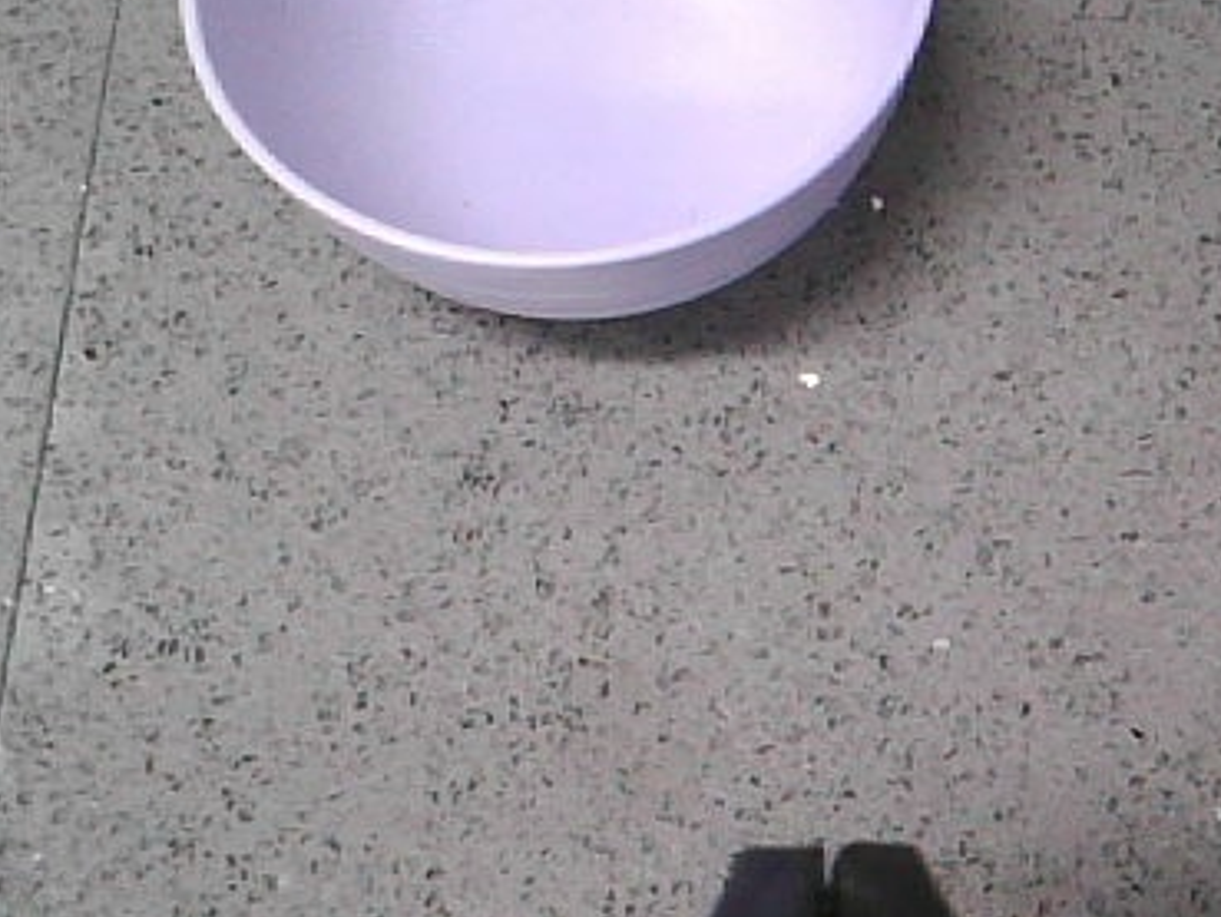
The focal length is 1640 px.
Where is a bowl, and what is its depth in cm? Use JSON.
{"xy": [560, 44], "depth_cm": 34.3}
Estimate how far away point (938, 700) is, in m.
0.297
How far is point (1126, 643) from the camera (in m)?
0.301
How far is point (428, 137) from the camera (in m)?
0.328
